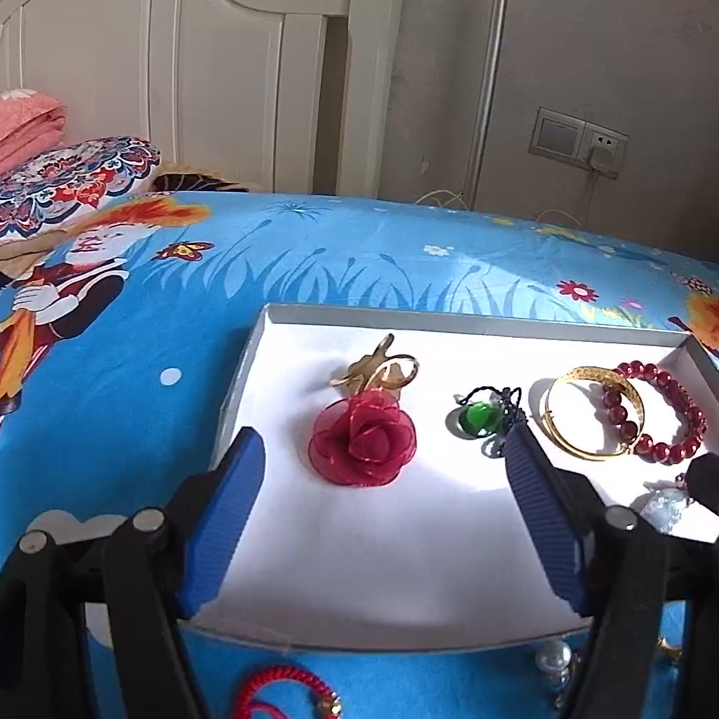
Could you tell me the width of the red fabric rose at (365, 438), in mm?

46 mm.

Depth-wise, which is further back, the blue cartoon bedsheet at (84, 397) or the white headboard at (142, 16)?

The white headboard.

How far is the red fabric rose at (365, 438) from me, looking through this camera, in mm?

173 mm.

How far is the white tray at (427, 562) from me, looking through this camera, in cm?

15.6 cm.

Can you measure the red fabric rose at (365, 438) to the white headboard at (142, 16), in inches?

37.8 in.

